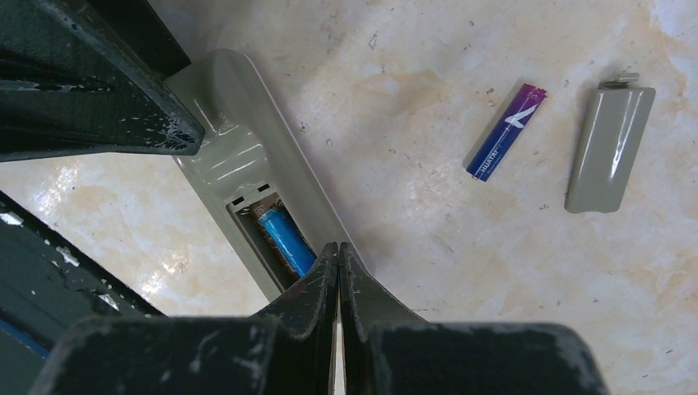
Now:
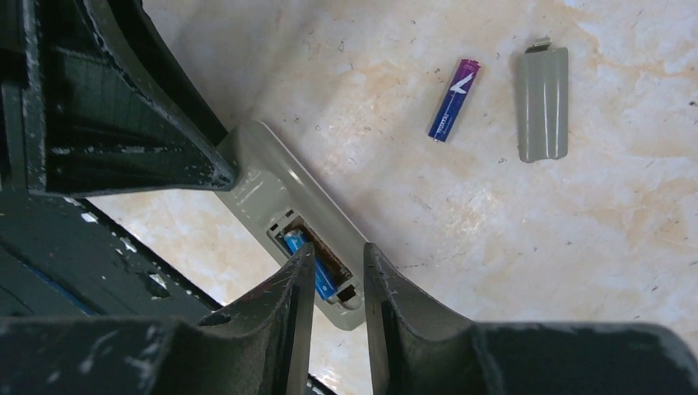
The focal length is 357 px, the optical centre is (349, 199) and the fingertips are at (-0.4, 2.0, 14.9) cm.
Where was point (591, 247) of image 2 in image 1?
[617, 306]
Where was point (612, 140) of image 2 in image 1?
[670, 198]
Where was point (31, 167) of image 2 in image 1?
out of view
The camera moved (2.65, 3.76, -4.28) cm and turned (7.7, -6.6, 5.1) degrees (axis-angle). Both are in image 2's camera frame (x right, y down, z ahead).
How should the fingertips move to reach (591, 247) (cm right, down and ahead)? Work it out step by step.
In image 1: (617, 306)
Lens distortion: small
Without the rotation = (617, 306) rotated by (-7.7, 6.6, -5.1) degrees = (717, 345)
Parallax in x = 717 − 591 = 126 px
Pixels from centre = 717 − 349 = 368 px
Depth = (focal length × move right − pixels from centre × move ahead) ÷ parallax = (357 × 2.65 − 368 × (-4.28)) ÷ 126 = (946.05 − (-1575.04)) ÷ 126 = 2521.09 ÷ 126 = 20.0 cm
Right of the camera ≈ 13.7 cm
Down from the camera ≈ 2.7 cm
Offset = (right, down, depth) − fingertips = (13.7, 2.7, 20.0) − (-0.4, 2.0, 14.9) = (14.1, 0.7, 5.1) cm
Between the fingers? no
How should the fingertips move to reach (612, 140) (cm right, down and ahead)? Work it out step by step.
In image 1: (670, 198)
Lens distortion: small
Without the rotation = (670, 198) rotated by (-7.7, 6.6, -5.1) degrees = (755, 215)
Parallax in x = 755 − 612 = 143 px
Pixels from centre = 755 − 349 = 406 px
Depth = (focal length × move right − pixels from centre × move ahead) ÷ parallax = (357 × 2.65 − 406 × (-4.28)) ÷ 143 = (946.05 − (-1737.68)) ÷ 143 = 2683.73 ÷ 143 = 18.8 cm
Right of the camera ≈ 14.1 cm
Down from the camera ≈ -3.2 cm
Offset = (right, down, depth) − fingertips = (14.1, -3.2, 18.8) − (-0.4, 2.0, 14.9) = (14.5, -5.2, 3.9) cm
Between the fingers? no
